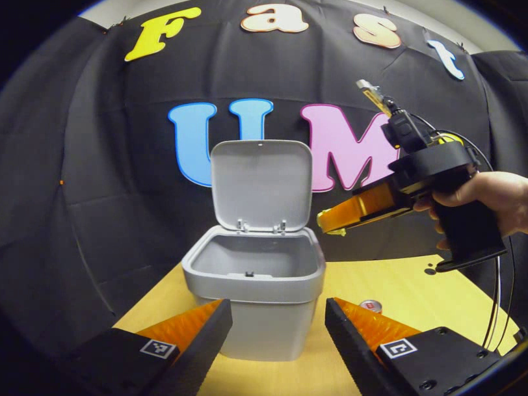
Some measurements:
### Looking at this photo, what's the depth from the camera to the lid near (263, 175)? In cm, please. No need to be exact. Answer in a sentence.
The distance from the camera to the lid near (263, 175) is 39cm.

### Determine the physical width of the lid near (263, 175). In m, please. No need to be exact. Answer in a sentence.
The estimated width of the lid near (263, 175) is 0.20m.

